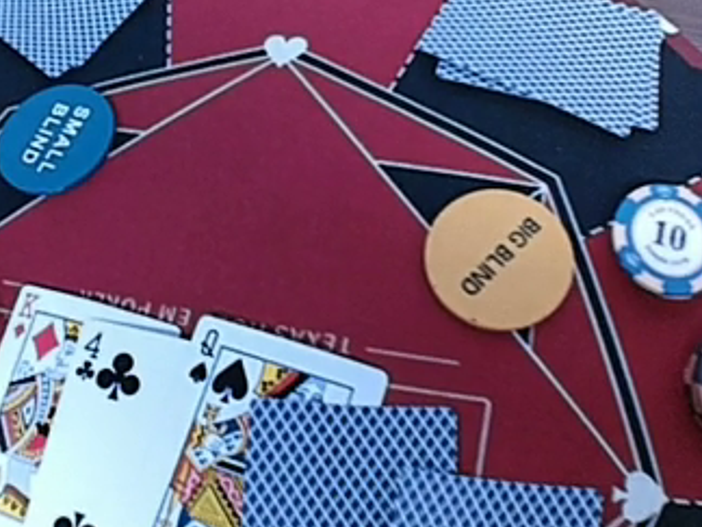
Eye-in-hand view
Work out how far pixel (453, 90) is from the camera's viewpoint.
Around 10.4 inches.
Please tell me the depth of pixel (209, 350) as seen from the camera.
Around 8.8 inches.
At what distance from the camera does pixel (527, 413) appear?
Around 8.5 inches.
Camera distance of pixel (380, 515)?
Around 8.0 inches.
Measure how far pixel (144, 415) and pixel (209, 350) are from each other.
Around 1.1 inches.
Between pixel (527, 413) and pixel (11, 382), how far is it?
Around 6.5 inches.
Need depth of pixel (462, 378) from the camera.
Around 8.7 inches.
